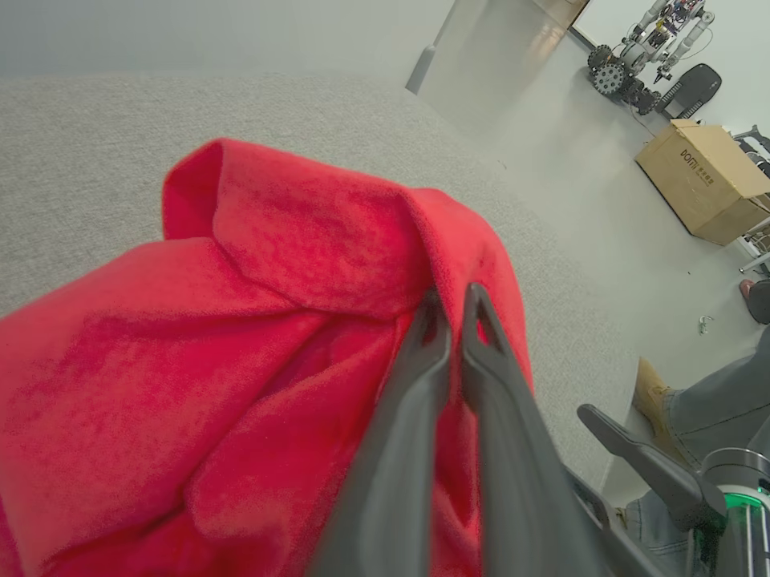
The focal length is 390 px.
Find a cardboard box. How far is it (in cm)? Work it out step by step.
Location: (699, 181)
Edges: (663, 129), (751, 227)
Size in the image = sqrt((751 - 663)**2 + (227 - 129)**2) = 132 px
Physical size ~ 71.9 cm
Depth = focal length * physical size / size in the image = 390 * 71.9 / 132 = 212.4 cm
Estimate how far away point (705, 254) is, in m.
2.050
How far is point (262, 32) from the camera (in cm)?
64.4
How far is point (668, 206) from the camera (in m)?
2.220
